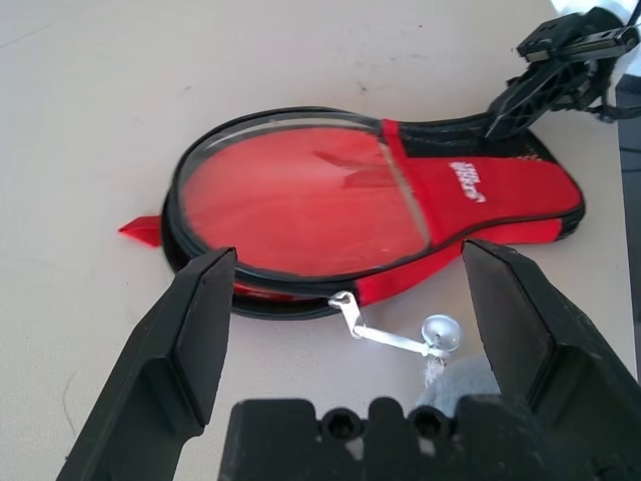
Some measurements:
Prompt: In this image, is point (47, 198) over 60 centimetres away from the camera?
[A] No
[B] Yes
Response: A

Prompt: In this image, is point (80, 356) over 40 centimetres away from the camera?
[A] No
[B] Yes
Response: A

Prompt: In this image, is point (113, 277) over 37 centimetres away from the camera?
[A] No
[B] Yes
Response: A

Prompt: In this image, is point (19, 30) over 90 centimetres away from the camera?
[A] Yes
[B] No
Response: B

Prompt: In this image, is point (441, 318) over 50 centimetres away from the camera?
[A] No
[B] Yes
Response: A

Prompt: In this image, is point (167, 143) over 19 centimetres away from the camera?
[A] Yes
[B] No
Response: A

